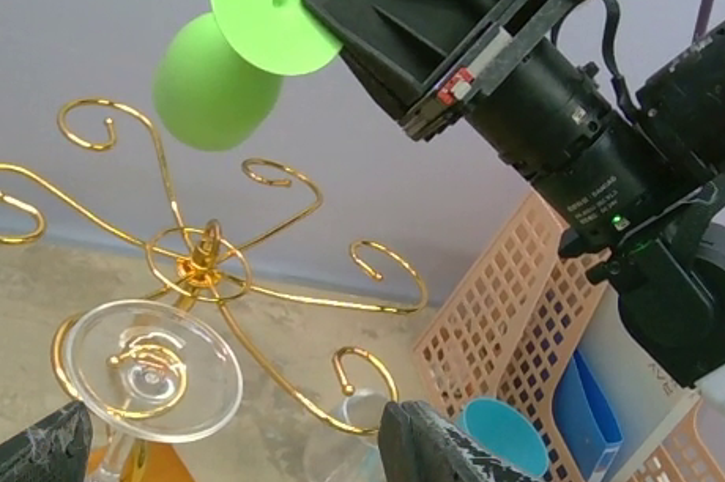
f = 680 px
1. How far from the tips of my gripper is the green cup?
30.2 cm
